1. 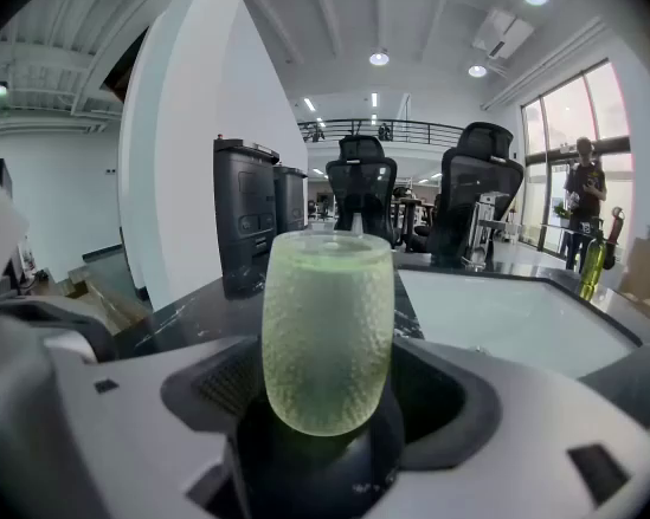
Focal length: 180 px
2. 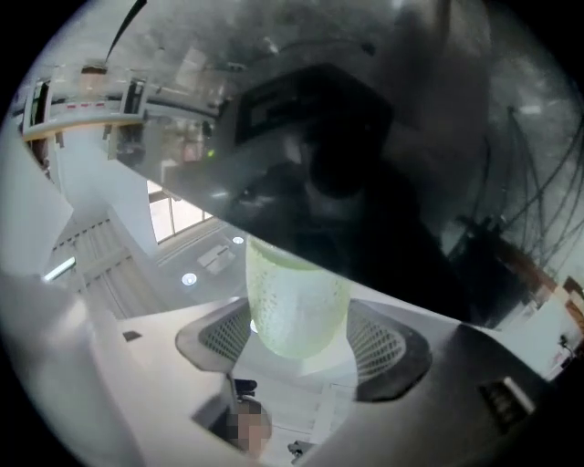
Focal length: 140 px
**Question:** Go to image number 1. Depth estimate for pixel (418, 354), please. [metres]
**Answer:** 0.065

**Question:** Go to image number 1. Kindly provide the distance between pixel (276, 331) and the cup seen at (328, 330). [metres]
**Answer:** 0.023

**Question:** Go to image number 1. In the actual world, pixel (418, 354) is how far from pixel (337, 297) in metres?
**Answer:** 0.042

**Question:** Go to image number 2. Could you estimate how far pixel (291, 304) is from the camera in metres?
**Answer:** 0.077

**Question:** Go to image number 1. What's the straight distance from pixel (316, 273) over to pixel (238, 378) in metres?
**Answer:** 0.059

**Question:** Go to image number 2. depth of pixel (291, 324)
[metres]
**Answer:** 0.081

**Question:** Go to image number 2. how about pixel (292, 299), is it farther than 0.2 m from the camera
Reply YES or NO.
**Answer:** NO

